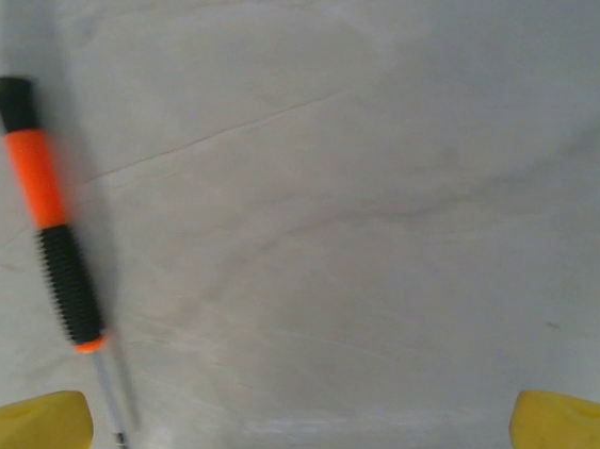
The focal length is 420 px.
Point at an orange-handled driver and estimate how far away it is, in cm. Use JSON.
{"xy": [11, 93], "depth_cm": 13.7}
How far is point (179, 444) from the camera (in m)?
0.171
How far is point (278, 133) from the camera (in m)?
0.157
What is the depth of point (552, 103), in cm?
16.9
